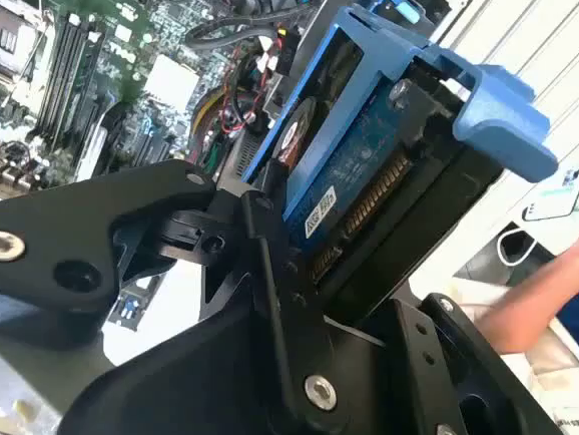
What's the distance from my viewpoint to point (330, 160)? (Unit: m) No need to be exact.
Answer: 0.13 m
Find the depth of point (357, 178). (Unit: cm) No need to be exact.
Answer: 11 cm
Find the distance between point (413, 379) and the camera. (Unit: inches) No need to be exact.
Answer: 3 in
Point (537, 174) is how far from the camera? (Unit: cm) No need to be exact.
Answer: 9 cm
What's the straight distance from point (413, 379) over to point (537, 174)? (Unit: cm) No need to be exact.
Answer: 5 cm
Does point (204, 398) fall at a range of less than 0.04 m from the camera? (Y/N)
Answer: N
